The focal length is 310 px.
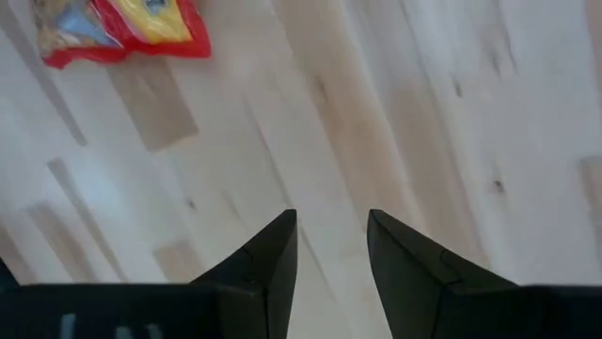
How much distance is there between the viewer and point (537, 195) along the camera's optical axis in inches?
8.38

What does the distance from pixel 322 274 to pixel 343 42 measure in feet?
0.58

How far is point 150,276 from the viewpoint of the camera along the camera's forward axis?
0.872 feet

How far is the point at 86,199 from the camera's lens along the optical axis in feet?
0.83

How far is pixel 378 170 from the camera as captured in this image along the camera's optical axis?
0.724 feet

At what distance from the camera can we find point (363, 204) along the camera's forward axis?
0.749ft

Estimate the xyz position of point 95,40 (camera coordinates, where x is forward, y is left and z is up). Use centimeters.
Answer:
(18.5, 12.9, 8.0)

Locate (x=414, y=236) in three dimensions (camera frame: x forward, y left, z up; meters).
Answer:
(0.080, -0.030, -0.018)

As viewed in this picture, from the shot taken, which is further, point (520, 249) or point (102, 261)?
point (102, 261)

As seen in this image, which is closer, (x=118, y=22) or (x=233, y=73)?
(x=118, y=22)

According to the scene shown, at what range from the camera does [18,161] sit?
0.25 metres

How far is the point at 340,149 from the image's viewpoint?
219 millimetres

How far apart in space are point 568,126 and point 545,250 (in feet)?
0.30

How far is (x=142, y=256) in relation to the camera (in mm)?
262

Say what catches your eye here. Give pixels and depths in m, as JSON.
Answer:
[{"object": "packet", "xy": [122, 27], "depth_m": 0.178}]

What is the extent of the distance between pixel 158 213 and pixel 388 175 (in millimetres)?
187

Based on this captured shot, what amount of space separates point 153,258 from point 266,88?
17.6 cm
